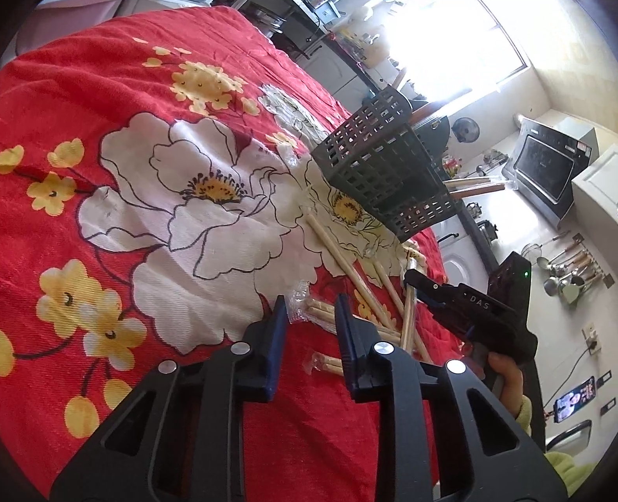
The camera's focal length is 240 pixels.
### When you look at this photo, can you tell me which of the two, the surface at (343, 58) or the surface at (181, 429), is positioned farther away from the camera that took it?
the surface at (343, 58)

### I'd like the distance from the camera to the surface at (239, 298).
about 10.5 cm

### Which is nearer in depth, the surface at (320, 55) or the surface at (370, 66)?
the surface at (320, 55)

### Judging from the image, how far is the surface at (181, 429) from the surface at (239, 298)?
about 6.4 cm

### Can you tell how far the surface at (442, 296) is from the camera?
about 22.9 cm

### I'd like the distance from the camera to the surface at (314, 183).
about 21.1 cm

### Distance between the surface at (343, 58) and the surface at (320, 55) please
about 18.4 cm

